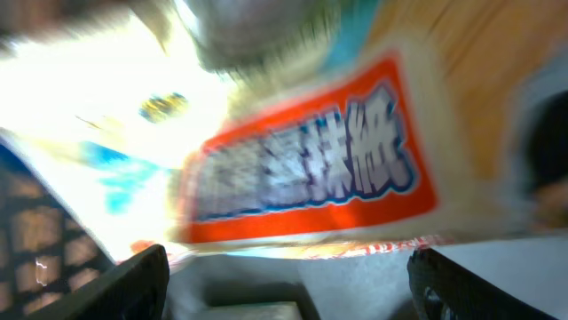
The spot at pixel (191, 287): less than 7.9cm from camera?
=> no
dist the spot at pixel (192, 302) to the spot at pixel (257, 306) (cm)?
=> ~5.3cm
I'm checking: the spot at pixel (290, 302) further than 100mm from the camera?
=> yes
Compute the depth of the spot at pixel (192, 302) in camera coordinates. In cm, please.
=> ~19.5cm
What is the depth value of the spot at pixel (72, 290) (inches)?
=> ~7.0in
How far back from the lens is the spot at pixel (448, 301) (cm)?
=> ~7.6cm
